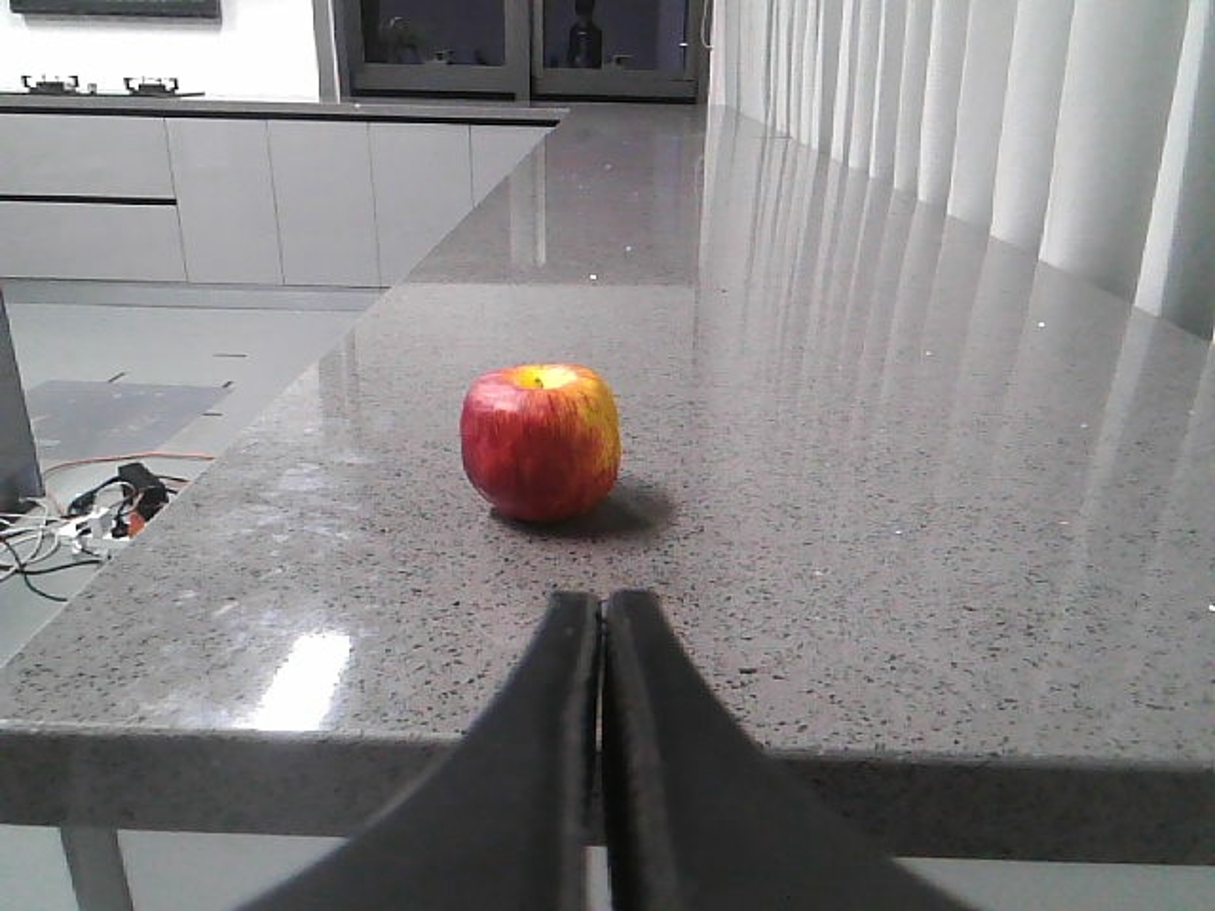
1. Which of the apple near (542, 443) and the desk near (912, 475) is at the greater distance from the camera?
the desk
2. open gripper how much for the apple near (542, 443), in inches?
approximately 2.7 in
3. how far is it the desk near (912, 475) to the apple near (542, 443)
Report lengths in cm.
approximately 20.5 cm
